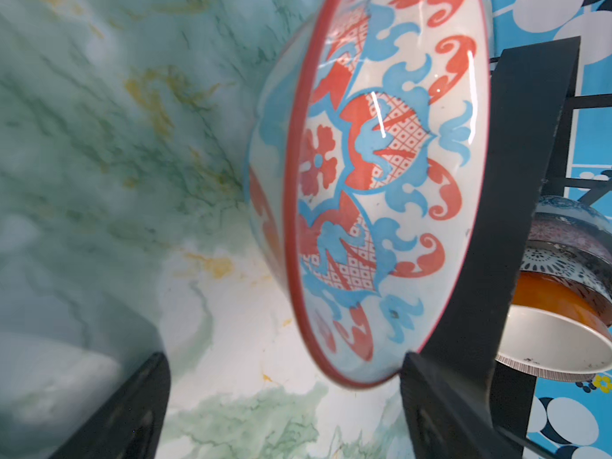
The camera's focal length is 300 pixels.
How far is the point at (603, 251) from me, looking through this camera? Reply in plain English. Measured from the camera, the point at (603, 251) is 305 mm away.
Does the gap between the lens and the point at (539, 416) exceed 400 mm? Yep
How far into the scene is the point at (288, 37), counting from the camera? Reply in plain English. Seen from the camera, the point at (288, 37) lies at a depth of 113 mm.
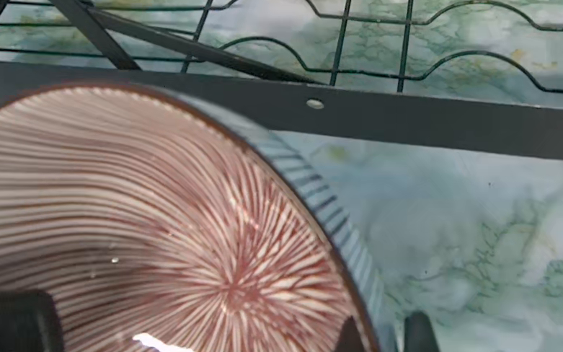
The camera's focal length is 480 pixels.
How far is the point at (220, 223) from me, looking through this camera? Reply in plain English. Measured from the camera, the point at (220, 223) is 140 mm away.
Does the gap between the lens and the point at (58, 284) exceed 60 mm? Yep
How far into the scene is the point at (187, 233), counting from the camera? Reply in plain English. Seen from the camera, the point at (187, 233) lies at a depth of 145 mm.
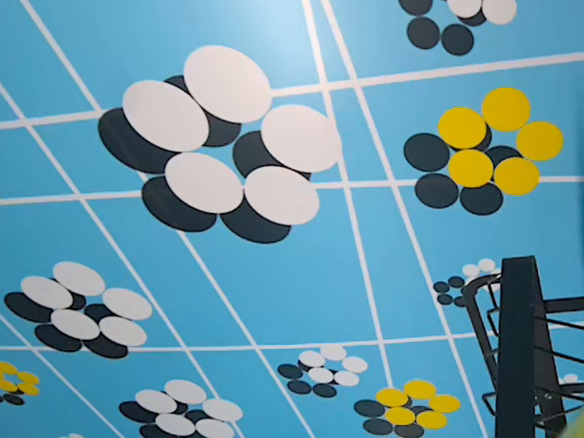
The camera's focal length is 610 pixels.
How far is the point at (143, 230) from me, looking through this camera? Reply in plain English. Measured from the camera, the point at (143, 230) is 556 mm away.
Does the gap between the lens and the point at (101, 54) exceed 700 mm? Nope
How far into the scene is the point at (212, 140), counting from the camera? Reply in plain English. Seen from the camera, the point at (212, 140) lies at a depth of 471 mm.
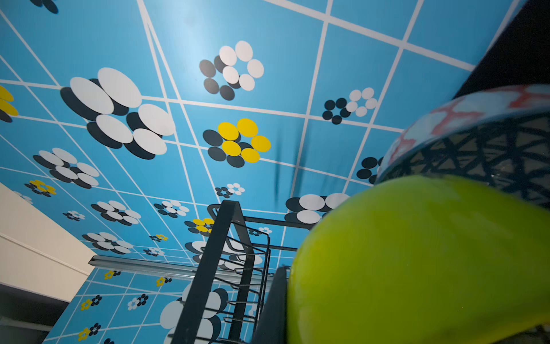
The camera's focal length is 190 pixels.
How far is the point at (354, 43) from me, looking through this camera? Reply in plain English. Measured from the camera, the point at (354, 43) is 206 mm away.
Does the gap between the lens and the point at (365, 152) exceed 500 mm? Nope
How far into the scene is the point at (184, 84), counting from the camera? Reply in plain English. Seen from the camera, the point at (184, 84) lies at a depth of 258 mm.
